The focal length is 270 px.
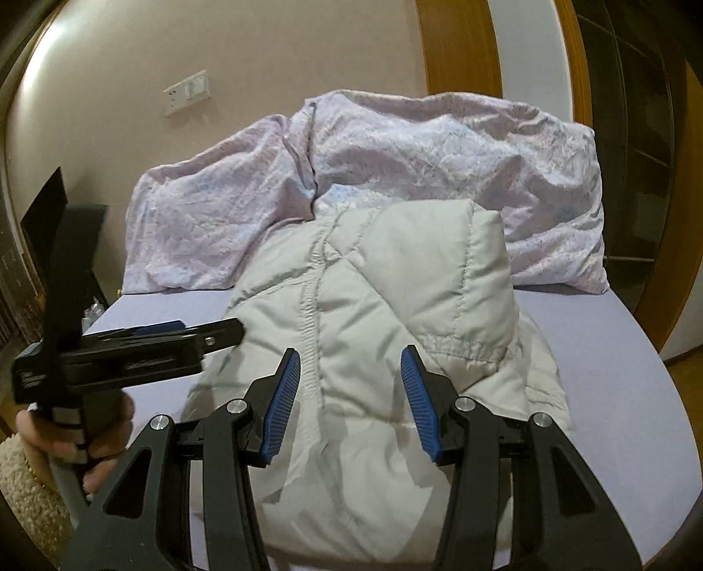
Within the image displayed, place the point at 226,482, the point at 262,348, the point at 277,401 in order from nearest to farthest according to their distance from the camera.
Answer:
the point at 226,482 < the point at 277,401 < the point at 262,348

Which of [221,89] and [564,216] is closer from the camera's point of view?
[564,216]

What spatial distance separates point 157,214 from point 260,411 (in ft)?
2.12

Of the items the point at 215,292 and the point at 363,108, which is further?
the point at 215,292

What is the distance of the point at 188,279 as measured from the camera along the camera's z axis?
1.713 feet

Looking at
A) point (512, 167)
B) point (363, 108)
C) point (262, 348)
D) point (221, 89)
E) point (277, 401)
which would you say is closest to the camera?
point (277, 401)

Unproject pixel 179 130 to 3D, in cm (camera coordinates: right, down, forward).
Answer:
(-47.4, -43.0, 54.8)

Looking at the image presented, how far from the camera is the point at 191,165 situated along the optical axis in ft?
1.60

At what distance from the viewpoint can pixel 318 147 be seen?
456 millimetres

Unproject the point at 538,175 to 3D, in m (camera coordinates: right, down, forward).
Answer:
(0.308, -0.179, 0.339)

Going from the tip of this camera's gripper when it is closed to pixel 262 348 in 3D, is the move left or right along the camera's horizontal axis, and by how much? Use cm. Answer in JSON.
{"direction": "left", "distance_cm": 6.0}

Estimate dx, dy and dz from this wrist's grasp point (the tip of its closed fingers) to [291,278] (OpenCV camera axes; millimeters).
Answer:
(-45, -42, 70)

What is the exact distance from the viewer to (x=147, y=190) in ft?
1.75

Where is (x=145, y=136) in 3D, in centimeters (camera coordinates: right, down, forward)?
(-63.2, -46.0, 56.1)

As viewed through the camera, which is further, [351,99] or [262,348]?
[351,99]

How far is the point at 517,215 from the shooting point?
374 millimetres

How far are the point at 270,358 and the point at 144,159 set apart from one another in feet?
2.83

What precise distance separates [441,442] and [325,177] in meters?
0.48

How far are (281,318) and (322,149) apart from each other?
38.5 centimetres

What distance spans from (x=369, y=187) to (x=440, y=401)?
1.392ft

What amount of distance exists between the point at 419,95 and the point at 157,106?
2.371 ft

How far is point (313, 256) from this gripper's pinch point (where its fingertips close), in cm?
9.6

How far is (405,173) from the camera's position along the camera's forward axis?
1.325 ft

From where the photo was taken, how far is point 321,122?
17.70 inches

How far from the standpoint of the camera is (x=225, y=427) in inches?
2.49

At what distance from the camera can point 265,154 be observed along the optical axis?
46.6 centimetres

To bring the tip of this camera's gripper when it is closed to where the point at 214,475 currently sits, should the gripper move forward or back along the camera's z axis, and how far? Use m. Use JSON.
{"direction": "back", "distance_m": 0.083}
